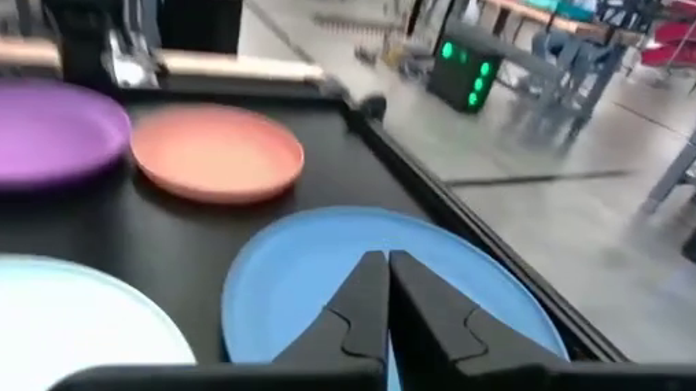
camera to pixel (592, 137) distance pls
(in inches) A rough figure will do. The depth is 148 inches.
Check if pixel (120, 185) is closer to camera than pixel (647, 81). Yes
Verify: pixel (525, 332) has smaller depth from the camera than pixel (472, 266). Yes
